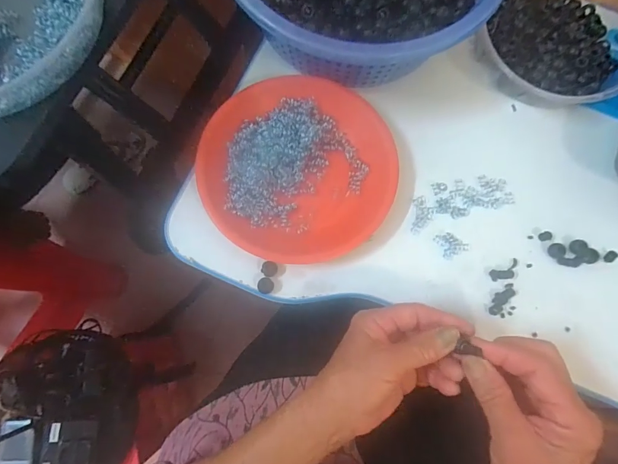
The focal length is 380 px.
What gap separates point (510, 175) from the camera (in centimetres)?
40.0

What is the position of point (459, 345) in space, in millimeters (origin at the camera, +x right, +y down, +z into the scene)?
(117, 88, 291)

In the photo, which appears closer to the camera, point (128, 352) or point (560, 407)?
point (560, 407)

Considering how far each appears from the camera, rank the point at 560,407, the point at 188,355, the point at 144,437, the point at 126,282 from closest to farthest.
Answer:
the point at 560,407 → the point at 144,437 → the point at 188,355 → the point at 126,282

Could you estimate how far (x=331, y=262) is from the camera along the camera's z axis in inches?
14.92

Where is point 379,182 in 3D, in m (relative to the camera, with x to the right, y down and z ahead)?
(0.073, -0.051, 0.390)

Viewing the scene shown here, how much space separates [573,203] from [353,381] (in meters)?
0.306

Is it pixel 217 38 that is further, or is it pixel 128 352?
pixel 128 352

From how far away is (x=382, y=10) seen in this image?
1.238 ft

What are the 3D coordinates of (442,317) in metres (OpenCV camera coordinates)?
(0.108, 0.069, 0.303)

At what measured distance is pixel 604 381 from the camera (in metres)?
0.362

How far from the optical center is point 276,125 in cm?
38.5

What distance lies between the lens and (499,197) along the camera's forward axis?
15.63 inches

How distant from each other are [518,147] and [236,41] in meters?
0.445

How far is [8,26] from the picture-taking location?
31.4 centimetres

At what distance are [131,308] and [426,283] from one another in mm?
958

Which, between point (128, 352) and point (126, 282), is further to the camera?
point (126, 282)

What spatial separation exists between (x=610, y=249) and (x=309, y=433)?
35.2 centimetres

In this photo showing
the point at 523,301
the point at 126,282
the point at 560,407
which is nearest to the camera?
the point at 560,407

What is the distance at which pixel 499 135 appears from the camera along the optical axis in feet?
1.351

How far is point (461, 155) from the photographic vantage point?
0.408m

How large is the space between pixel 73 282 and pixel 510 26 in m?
0.993

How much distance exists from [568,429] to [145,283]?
1.081 metres
